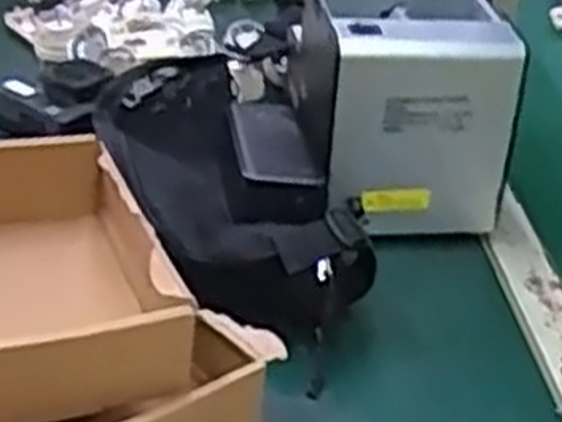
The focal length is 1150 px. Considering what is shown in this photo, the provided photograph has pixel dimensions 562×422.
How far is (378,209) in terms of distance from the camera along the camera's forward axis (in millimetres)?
772

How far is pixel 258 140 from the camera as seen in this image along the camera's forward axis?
0.784m

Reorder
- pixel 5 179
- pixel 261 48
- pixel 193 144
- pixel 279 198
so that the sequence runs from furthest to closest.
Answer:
pixel 261 48, pixel 193 144, pixel 279 198, pixel 5 179

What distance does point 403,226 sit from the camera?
0.784 meters

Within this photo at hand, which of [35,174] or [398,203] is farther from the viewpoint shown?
[398,203]

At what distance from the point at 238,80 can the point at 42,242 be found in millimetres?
308

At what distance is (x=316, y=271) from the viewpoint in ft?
2.215

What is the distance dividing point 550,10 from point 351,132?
55.2cm

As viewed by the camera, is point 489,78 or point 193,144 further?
point 193,144

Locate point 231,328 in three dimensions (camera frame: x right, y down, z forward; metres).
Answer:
(-0.026, 0.062, 0.606)

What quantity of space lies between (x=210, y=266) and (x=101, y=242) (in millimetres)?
72

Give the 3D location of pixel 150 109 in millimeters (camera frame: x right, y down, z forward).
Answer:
(-96, -75, 847)

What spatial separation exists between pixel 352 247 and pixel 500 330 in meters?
0.110

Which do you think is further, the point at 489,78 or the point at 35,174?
the point at 489,78

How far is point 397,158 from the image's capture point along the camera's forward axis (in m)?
0.755

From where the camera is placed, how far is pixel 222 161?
0.844 meters

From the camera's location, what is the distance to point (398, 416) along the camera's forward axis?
0.654 metres

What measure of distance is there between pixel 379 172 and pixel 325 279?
0.367 feet

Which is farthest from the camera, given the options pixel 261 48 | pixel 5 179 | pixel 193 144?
pixel 261 48

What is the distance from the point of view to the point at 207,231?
715mm

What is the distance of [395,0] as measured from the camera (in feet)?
2.648

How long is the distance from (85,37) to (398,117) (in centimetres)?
34.4

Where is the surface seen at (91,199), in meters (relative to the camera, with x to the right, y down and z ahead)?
(-0.112, -0.007, 0.691)
